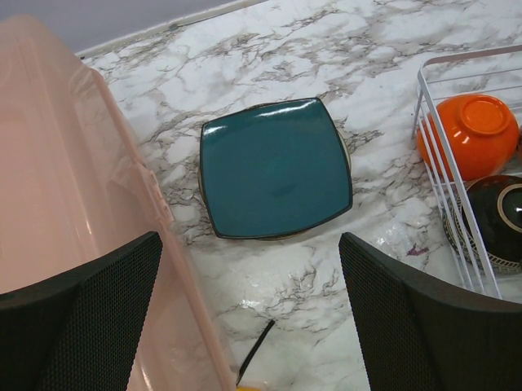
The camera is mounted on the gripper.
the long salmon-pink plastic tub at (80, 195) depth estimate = 23.8 cm
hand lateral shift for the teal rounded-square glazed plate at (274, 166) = right by 2.1 cm
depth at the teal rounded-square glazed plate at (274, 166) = 41.5 cm
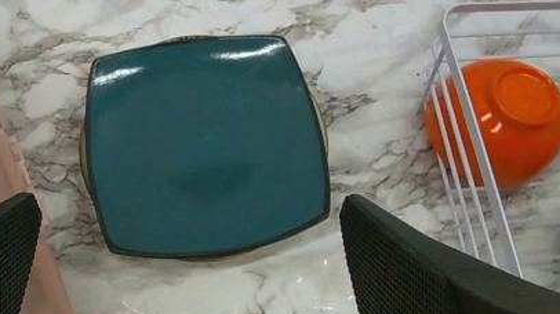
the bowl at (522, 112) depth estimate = 40.0 cm
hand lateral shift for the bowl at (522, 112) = right by 23.8 cm
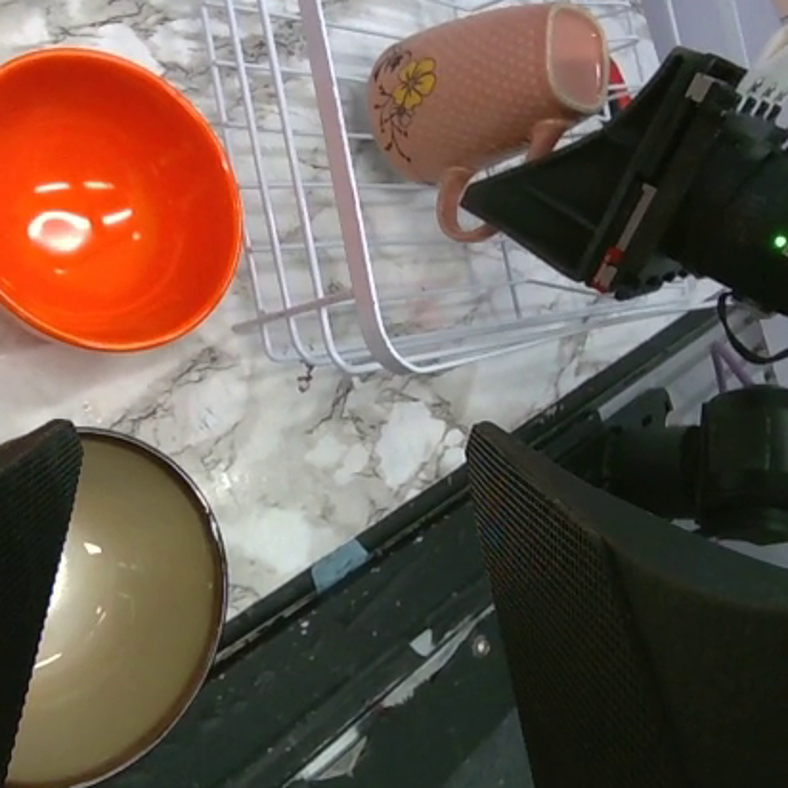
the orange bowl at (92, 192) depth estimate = 29.6 cm
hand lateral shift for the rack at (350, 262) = right by 2.3 cm
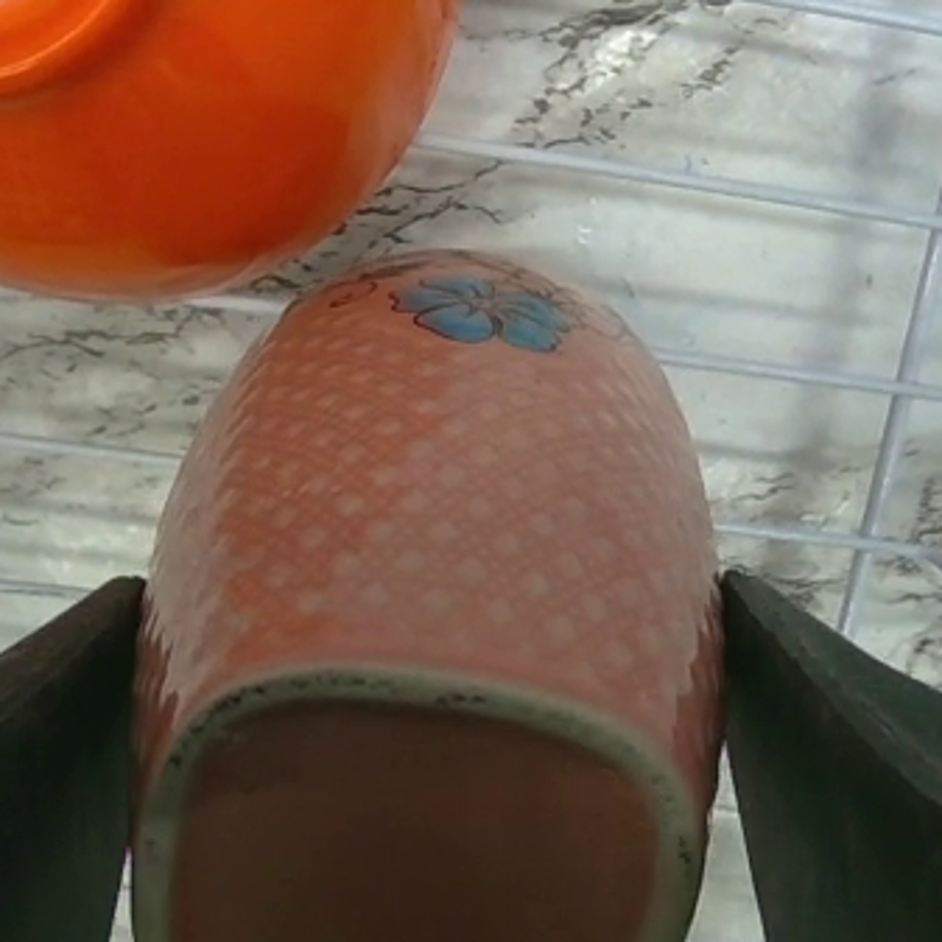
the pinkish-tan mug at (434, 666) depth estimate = 9.7 cm
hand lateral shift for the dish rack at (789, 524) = right by 6.9 cm
